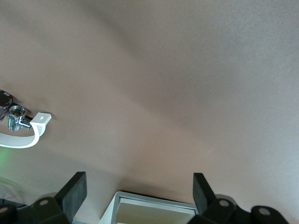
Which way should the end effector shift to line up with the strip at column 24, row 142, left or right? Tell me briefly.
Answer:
The strip at column 24, row 142? left.
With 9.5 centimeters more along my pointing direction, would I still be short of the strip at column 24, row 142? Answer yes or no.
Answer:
Yes
